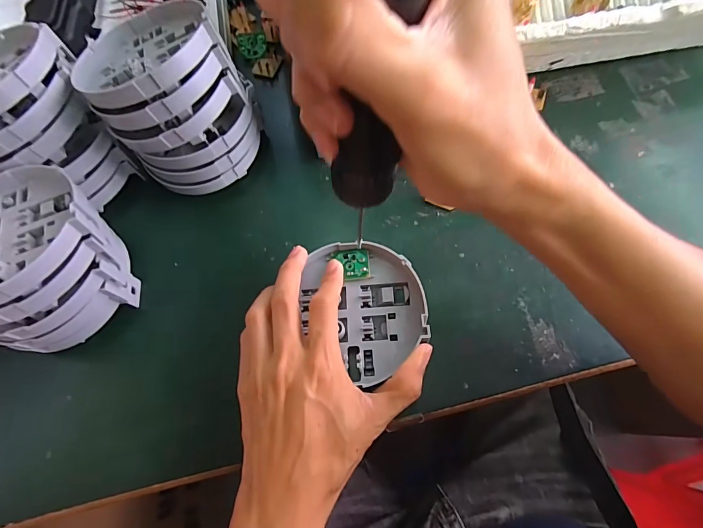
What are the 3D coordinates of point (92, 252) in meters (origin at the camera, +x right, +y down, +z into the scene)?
(-0.171, -0.008, 0.255)

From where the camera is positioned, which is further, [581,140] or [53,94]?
[581,140]

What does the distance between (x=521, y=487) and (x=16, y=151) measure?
0.558 metres

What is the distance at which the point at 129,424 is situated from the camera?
1.336 ft

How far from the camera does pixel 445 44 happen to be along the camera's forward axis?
0.117 meters

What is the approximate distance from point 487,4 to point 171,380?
456 millimetres

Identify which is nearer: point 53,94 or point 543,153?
point 543,153

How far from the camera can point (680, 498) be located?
70.7 centimetres

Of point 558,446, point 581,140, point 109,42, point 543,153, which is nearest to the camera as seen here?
point 543,153

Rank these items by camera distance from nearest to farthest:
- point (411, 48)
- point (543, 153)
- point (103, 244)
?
point (411, 48), point (543, 153), point (103, 244)

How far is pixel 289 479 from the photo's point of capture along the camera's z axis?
0.221m

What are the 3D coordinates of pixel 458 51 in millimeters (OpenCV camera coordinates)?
(33, -65, 118)

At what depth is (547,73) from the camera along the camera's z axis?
14.87 inches

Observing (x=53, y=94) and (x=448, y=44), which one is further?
(x=53, y=94)

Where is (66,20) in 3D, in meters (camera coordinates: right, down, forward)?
(-0.251, -0.214, 0.341)

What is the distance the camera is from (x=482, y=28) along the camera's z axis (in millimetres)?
120

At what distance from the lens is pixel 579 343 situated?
10.98 inches

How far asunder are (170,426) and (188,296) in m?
0.153

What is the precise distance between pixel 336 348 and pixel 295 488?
0.082 meters

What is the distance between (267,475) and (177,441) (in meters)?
0.285

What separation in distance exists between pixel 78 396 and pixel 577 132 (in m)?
0.526

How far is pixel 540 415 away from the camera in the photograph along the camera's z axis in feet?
1.551

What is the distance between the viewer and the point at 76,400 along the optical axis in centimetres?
37.0
